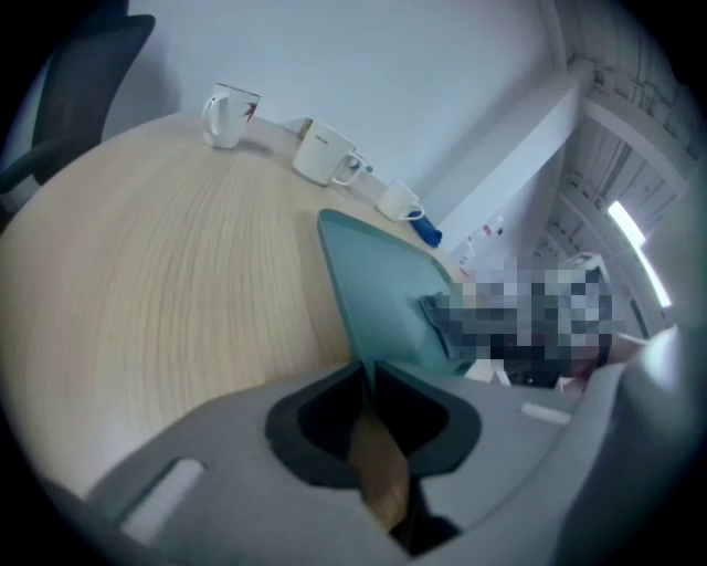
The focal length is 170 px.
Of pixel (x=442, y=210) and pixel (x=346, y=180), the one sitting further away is pixel (x=442, y=210).
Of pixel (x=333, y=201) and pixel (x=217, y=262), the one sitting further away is pixel (x=333, y=201).
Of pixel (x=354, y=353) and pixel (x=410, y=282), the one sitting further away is pixel (x=410, y=282).
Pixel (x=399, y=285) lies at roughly 20.8 cm from the camera.
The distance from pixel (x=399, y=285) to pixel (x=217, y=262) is 18.8 cm.
